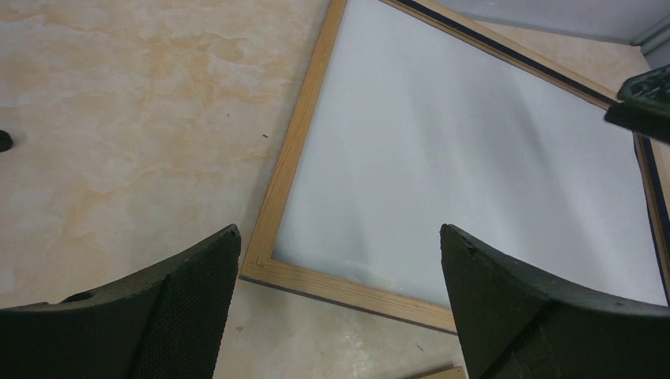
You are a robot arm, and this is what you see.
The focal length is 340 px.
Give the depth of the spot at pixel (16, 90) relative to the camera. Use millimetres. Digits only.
224
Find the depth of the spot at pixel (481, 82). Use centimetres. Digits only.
38.3
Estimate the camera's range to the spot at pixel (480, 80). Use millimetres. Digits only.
384
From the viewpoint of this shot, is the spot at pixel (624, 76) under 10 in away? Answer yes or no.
No
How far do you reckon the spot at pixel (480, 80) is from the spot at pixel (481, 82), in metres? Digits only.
0.003
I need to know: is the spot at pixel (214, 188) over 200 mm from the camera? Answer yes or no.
Yes
